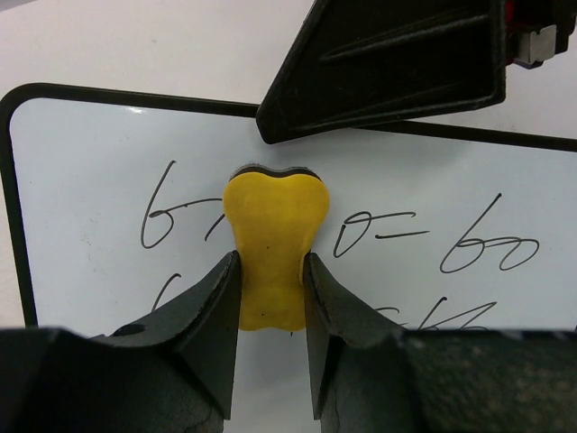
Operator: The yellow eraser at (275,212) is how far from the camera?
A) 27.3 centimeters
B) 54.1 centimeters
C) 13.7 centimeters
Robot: C
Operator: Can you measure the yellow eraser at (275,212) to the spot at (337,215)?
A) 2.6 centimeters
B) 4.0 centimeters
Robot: B
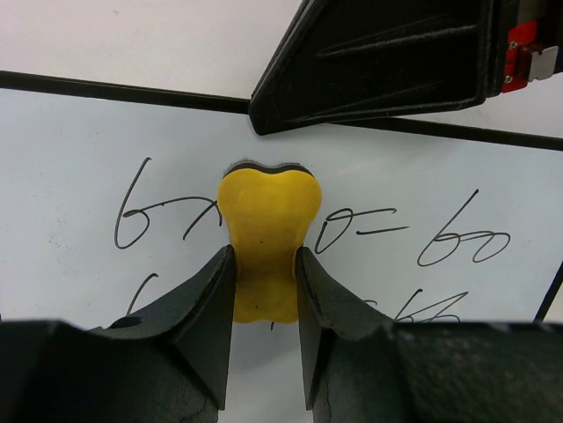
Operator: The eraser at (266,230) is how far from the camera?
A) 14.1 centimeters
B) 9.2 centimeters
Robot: A
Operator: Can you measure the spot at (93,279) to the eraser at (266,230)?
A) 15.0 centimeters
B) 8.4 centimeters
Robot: B
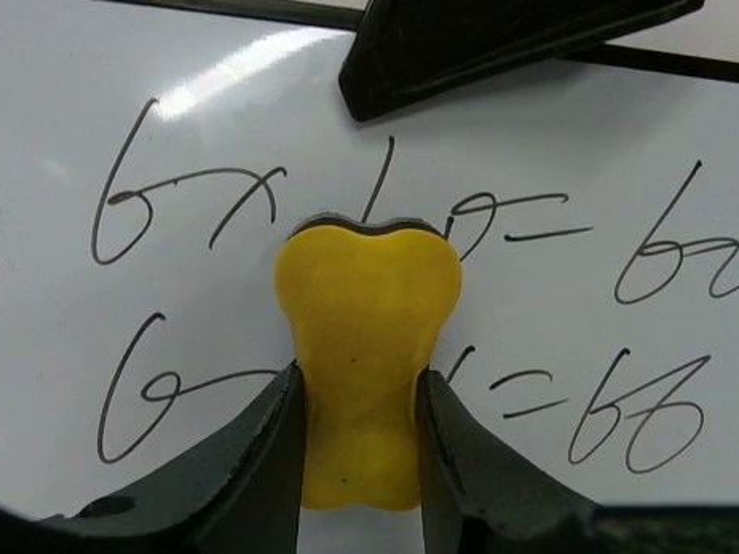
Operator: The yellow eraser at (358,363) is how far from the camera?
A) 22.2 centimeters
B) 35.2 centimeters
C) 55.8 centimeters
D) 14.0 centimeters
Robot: D
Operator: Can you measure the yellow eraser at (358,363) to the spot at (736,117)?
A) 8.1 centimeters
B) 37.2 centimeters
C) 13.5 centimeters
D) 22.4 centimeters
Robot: C
